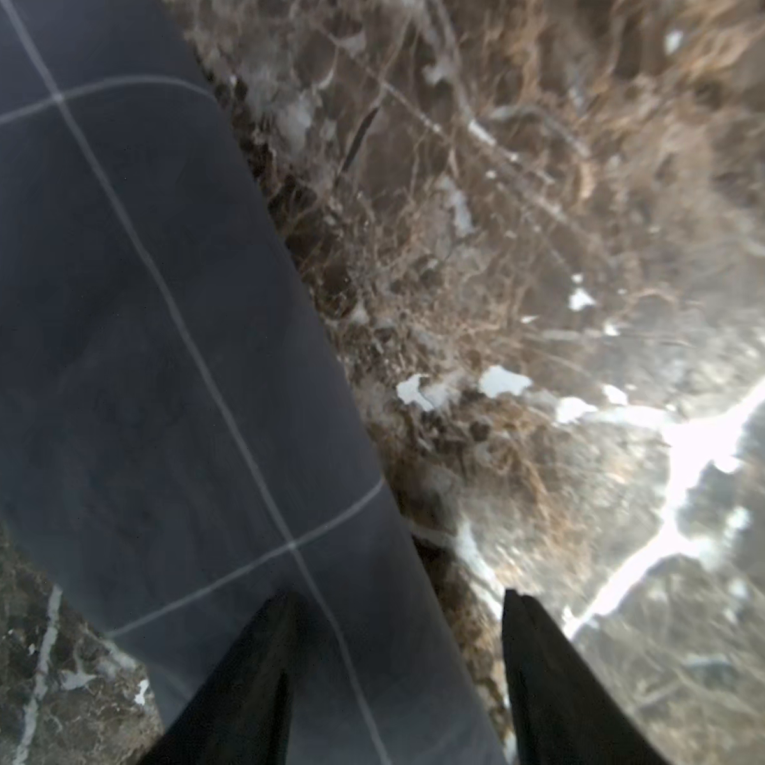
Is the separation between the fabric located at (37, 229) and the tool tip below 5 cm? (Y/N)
N

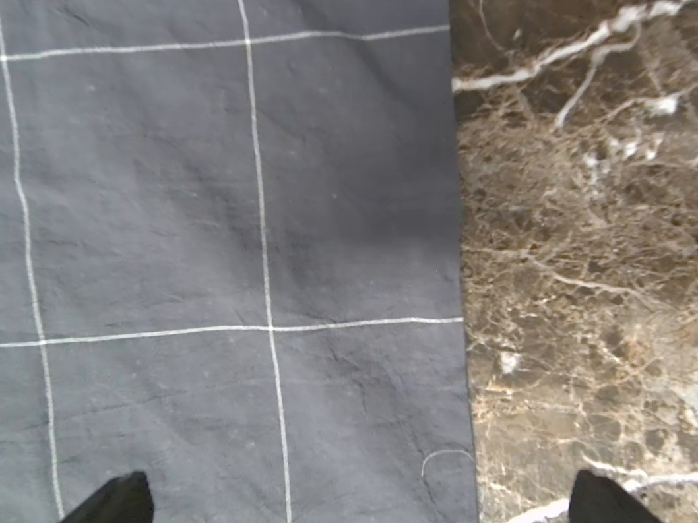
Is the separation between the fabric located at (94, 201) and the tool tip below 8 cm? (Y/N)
N

